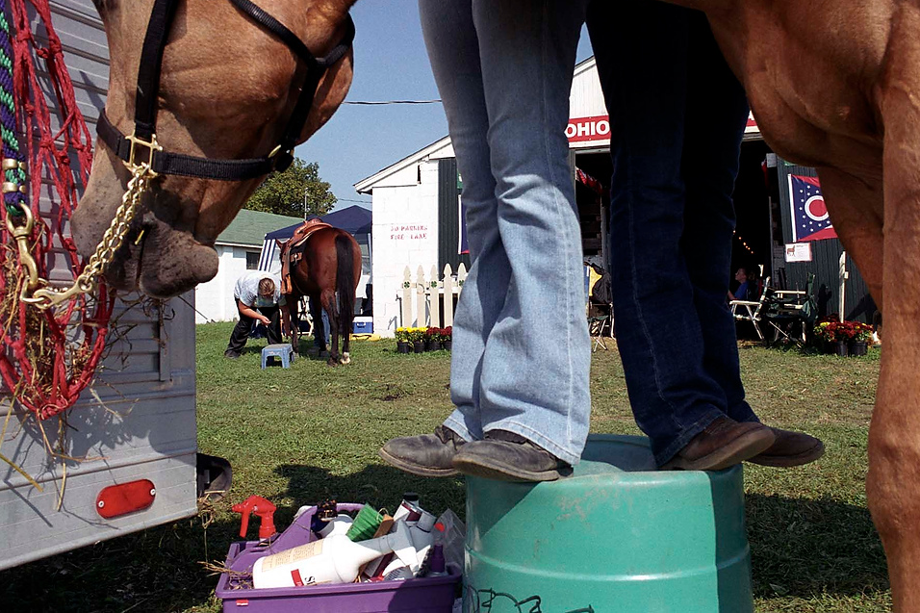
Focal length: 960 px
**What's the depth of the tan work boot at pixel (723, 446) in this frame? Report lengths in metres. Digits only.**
1.87

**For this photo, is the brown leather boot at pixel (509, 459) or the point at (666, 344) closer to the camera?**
brown leather boot at pixel (509, 459)

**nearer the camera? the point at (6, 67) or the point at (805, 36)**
point at (805, 36)

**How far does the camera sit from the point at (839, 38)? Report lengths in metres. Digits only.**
1.60

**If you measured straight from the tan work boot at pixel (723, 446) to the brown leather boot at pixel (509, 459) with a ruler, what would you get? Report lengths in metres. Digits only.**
0.43

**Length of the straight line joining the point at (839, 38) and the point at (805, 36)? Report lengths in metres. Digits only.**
0.07

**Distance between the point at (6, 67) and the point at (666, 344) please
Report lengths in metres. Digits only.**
1.52

